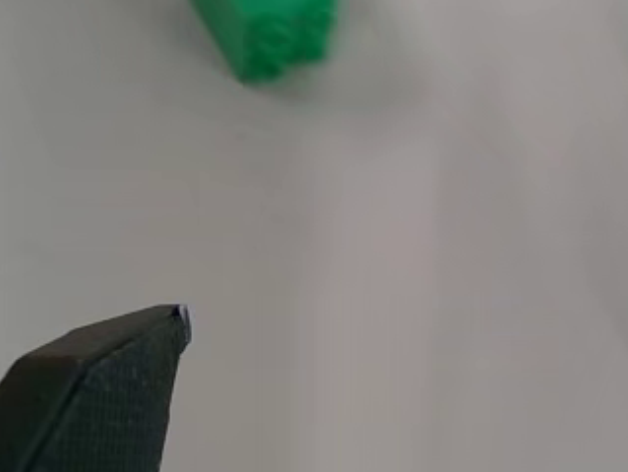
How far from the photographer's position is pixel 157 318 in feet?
0.33

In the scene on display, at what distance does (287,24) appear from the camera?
0.713ft

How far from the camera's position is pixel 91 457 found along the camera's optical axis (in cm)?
7.6

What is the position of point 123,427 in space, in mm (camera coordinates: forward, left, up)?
(85, 20, -20)

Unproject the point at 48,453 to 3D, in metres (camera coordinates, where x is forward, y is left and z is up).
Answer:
(0.068, 0.022, -0.018)

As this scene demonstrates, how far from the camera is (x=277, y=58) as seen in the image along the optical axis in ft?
0.74

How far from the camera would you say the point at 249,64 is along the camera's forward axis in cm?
22.4

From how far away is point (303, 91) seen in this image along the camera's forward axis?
0.809 feet

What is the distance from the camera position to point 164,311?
106 millimetres

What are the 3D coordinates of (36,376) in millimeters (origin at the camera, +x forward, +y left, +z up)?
(77, 26, -13)

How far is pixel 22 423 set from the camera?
70 millimetres

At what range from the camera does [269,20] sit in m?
0.21
